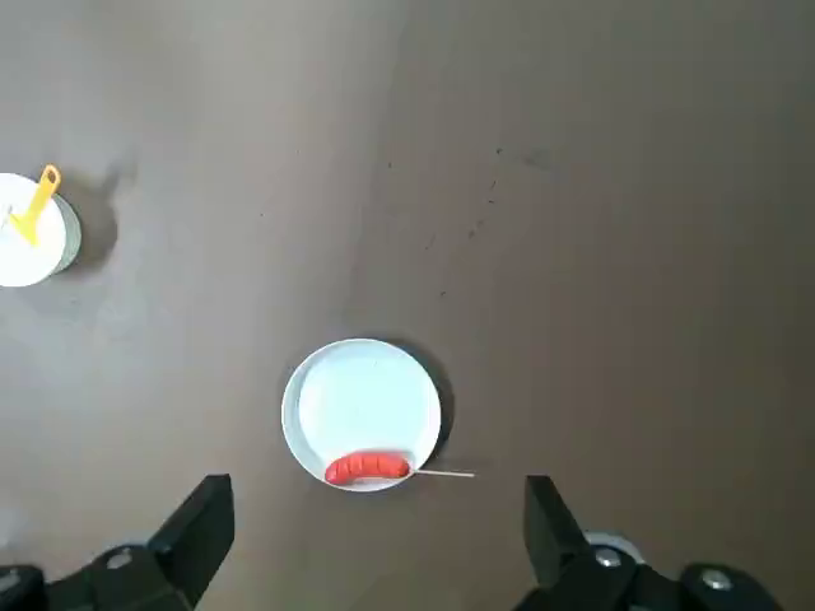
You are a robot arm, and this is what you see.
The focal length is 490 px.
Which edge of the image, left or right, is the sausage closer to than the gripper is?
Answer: left
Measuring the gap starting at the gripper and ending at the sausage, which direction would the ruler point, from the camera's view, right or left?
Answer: left
